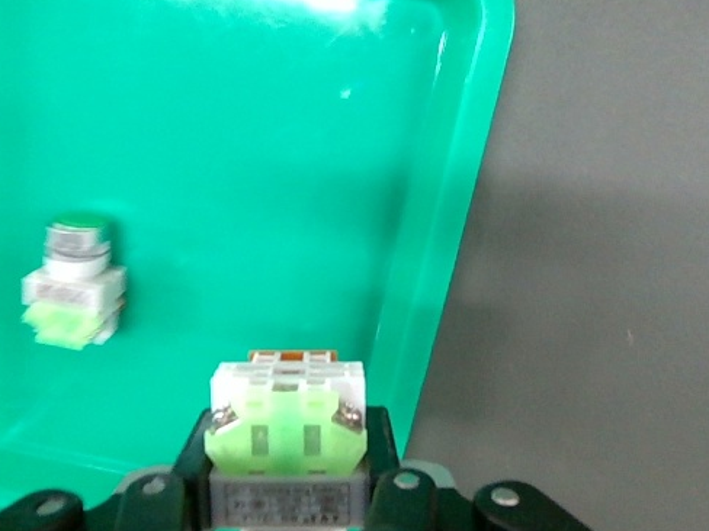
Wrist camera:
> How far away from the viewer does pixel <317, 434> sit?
13.6 cm.
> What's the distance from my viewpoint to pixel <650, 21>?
24.8 cm or so.
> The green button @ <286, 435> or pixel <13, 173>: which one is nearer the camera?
The nearer one is the green button @ <286, 435>.
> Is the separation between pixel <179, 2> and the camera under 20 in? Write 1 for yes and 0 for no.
1
